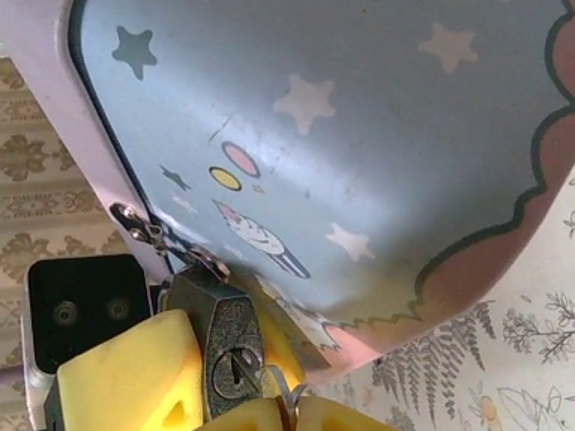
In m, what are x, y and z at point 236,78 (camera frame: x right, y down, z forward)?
(-0.006, -0.016, 0.069)

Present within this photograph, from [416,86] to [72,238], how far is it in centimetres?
78.0

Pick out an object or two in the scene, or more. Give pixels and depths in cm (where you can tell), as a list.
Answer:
- keyhole (234, 373): 11.8 cm
- box (398, 75): 6.7 cm
- key (275, 386)

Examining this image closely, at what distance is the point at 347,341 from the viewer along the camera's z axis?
4.48 inches

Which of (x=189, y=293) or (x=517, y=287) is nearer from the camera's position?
(x=189, y=293)

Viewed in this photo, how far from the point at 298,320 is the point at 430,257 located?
0.058 m

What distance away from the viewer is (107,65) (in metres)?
0.076

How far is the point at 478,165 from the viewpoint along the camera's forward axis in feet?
0.214

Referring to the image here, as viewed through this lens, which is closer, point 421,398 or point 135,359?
point 135,359

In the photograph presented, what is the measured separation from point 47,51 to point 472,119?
56 millimetres

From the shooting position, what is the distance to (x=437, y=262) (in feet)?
0.231

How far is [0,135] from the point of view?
2.621 feet

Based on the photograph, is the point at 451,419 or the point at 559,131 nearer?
the point at 559,131

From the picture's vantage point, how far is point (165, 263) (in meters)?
0.162

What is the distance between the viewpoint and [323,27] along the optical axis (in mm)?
68

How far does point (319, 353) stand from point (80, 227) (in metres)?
0.719

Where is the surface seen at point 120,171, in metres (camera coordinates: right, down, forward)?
(-0.032, -0.008, 0.113)

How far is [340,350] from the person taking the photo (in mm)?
122
